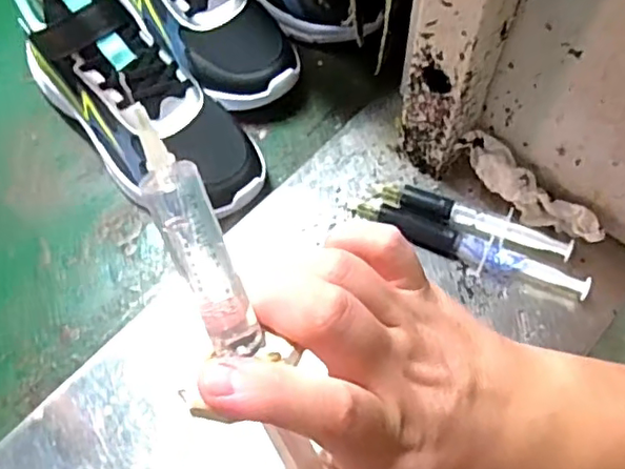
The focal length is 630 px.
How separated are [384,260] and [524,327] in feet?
0.719

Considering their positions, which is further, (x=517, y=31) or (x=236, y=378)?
(x=517, y=31)

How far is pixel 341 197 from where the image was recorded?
0.475 meters

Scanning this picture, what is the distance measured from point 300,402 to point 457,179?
329 mm

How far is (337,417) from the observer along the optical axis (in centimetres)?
18.9

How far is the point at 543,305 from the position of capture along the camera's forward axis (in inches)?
16.94

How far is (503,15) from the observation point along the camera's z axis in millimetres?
354

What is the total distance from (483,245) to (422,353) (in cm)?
21.9

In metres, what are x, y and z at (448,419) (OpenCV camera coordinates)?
(0.049, 0.067, 0.228)

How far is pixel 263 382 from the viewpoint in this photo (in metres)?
0.184

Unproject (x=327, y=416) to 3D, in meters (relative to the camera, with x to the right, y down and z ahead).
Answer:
(0.005, 0.054, 0.188)

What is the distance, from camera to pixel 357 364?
21.1 cm

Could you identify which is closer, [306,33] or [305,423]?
[305,423]

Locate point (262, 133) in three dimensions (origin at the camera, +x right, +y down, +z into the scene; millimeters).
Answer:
(-43, -87, 541)

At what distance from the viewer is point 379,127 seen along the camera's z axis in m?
0.503

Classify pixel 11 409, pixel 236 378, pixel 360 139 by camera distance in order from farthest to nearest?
1. pixel 360 139
2. pixel 11 409
3. pixel 236 378

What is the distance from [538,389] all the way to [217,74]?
0.376 metres

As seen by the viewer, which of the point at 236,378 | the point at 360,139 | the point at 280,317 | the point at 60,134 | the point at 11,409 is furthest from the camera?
the point at 60,134

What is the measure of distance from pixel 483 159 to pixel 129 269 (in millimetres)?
278

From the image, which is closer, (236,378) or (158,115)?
(236,378)

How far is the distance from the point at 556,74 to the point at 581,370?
0.646ft

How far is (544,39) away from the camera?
368 millimetres

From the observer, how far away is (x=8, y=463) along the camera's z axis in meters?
0.393
